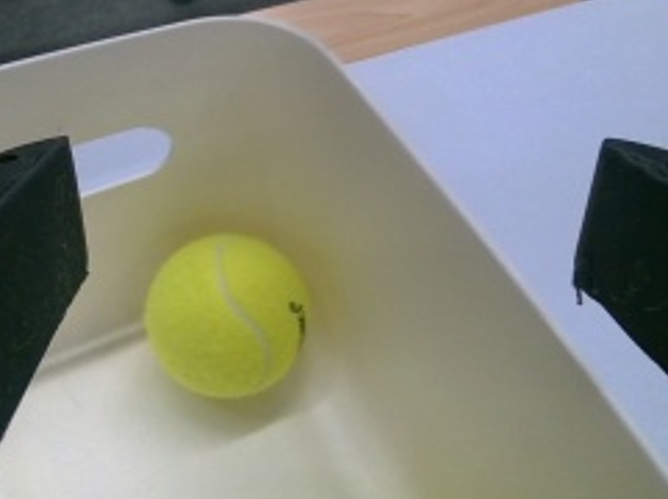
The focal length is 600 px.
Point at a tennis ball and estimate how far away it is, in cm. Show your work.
Location: (225, 295)
Endpoints: (225, 234), (225, 397)
Apparent size = 397 - 234 = 163 px
Physical size ~ 6.4 cm
Depth = focal length * physical size / apparent size = 600 * 6.4 / 163 = 23.6 cm
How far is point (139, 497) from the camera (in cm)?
23.9
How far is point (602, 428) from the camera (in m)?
0.129
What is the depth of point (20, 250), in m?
0.079
